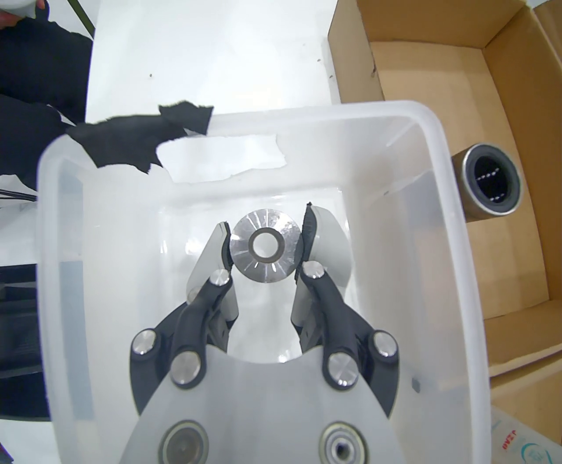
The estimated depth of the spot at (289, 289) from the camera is 7.2 in.
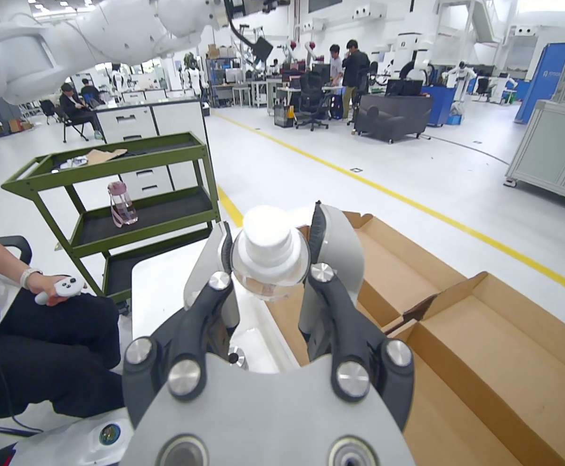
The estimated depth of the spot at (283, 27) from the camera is 210.4 in.
